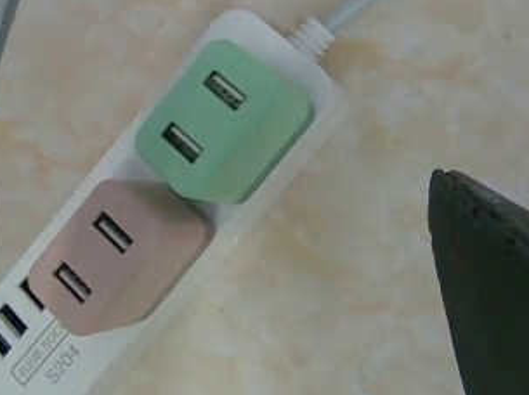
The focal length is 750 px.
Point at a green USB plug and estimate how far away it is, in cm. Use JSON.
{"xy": [219, 132], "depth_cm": 19.5}
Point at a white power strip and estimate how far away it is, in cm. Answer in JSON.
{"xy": [59, 369], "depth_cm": 24.9}
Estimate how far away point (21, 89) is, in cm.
30.6
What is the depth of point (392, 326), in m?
0.247
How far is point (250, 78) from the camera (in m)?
0.196
